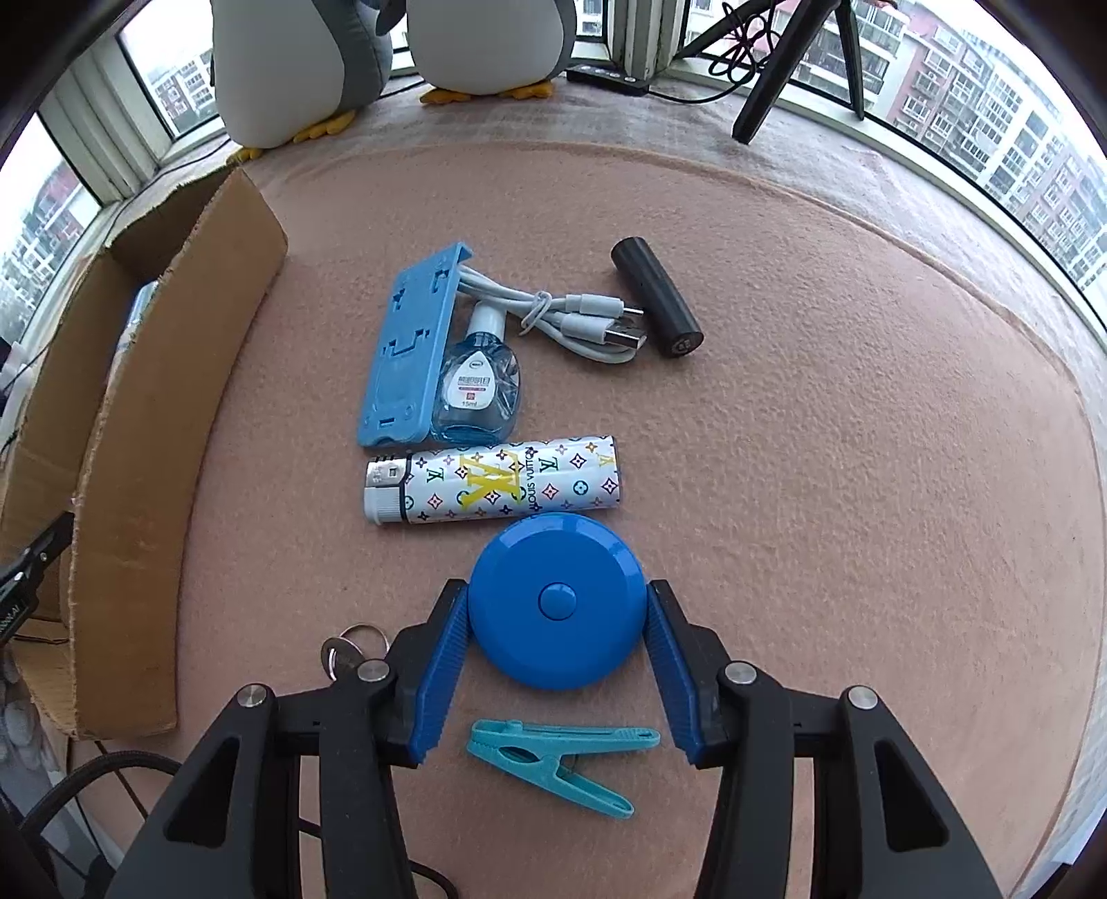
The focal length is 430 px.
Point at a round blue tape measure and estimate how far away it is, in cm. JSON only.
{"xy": [553, 553], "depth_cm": 11.3}
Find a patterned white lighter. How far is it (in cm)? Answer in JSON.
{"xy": [495, 476], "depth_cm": 12.7}
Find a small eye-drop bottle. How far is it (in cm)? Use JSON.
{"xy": [478, 394], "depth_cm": 12.8}
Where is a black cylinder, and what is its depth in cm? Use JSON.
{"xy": [658, 297], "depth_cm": 14.2}
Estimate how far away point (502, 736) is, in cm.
10.5
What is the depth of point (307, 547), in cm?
13.3
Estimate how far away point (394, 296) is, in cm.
15.1
